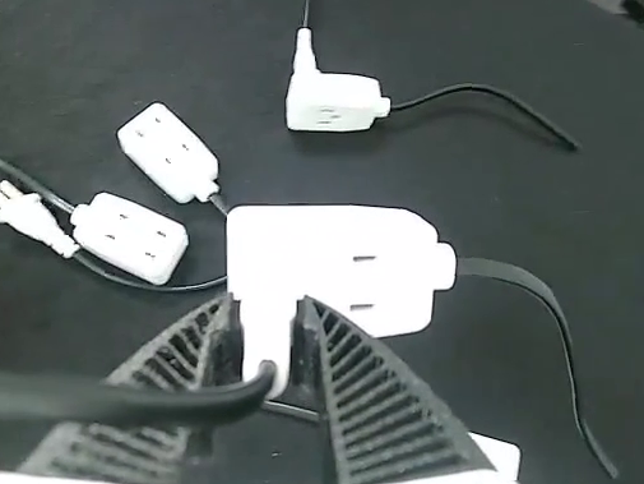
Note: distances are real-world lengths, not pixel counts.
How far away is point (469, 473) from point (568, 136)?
1.009 ft

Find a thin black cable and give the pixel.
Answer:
(68, 400)

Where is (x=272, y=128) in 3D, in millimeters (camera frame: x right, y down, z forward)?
(-28, -64, 324)

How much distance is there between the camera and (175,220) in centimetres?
30.1

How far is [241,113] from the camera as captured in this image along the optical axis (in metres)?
0.32

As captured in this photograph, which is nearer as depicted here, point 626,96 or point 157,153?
point 157,153

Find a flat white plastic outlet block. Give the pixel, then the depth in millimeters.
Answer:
(334,263), 141 millimeters

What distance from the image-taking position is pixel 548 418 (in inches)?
11.74

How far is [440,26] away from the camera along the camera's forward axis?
35.8cm

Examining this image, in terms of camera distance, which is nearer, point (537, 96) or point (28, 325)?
point (28, 325)

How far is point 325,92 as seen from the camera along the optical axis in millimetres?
308

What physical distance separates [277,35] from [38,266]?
0.608ft

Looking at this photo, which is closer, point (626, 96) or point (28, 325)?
point (28, 325)

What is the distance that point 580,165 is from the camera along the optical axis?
34.2 centimetres

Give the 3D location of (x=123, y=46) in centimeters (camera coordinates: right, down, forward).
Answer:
(-11.3, -11.1, 32.5)

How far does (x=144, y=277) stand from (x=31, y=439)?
8.8cm

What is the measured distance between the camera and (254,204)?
0.31 m

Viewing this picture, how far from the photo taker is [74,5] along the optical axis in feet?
1.08

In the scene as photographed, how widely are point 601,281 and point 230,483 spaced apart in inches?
8.67
